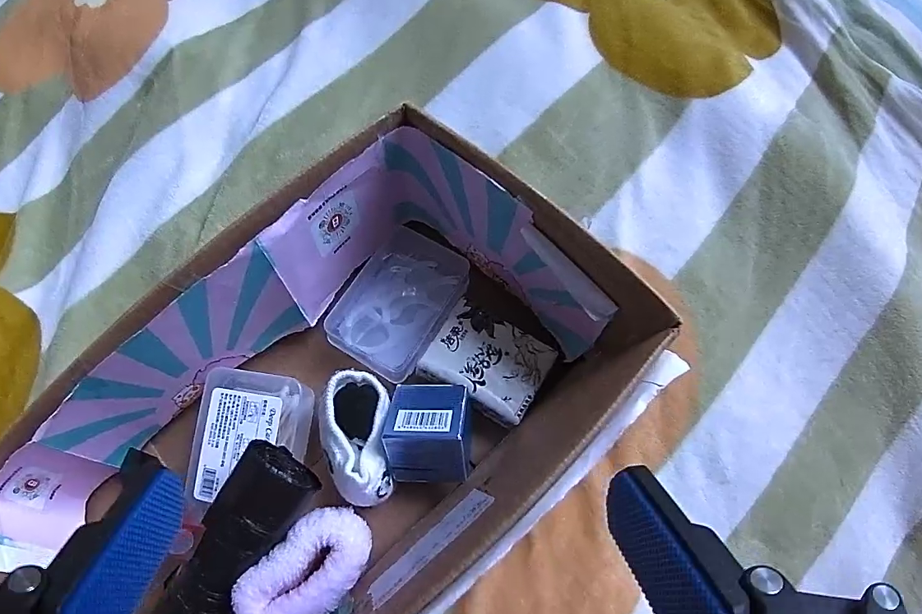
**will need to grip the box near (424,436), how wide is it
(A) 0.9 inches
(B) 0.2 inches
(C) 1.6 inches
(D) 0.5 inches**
(C)

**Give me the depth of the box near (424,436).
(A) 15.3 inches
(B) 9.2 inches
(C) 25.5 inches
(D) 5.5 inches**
(B)

